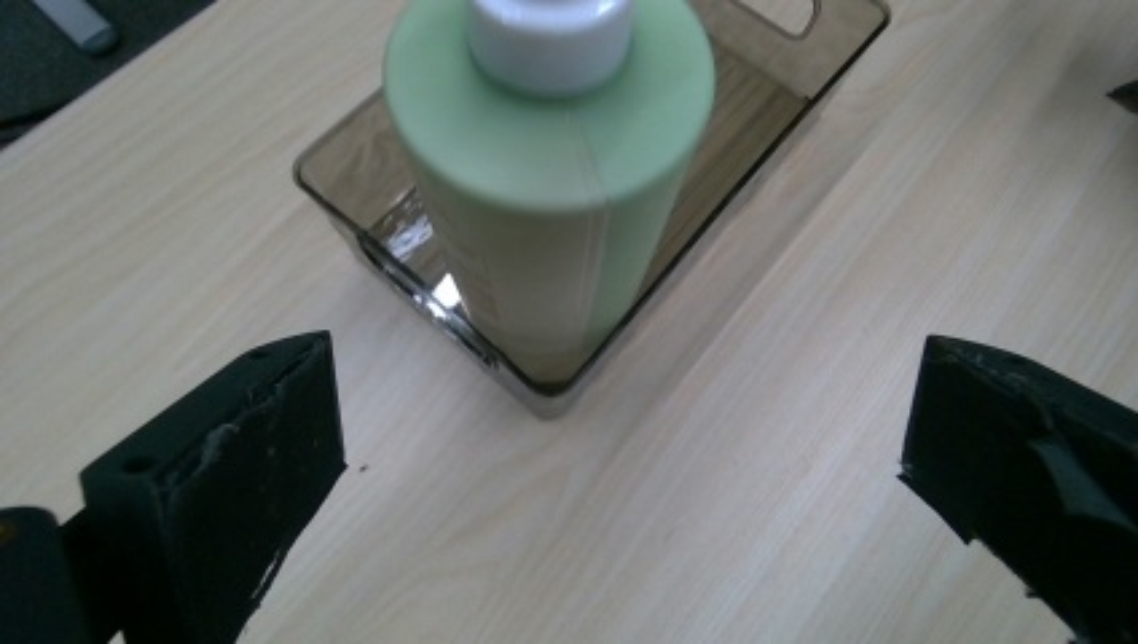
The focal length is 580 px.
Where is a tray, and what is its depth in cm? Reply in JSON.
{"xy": [779, 68], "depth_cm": 35.5}
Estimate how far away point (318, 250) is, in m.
0.32
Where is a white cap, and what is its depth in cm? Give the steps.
Pixel: (546, 44)
Edges: (473, 48), (626, 48)
Size in the image = 626 − 473 = 153 px
Real size ≈ 3.3 cm
Distance from the camera = focal length × real size ÷ size in the image = 580 × 3.3 ÷ 153 = 12.5 cm
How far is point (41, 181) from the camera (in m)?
0.33
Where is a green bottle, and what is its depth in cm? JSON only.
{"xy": [551, 92], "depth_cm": 12.8}
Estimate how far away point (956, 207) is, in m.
0.34
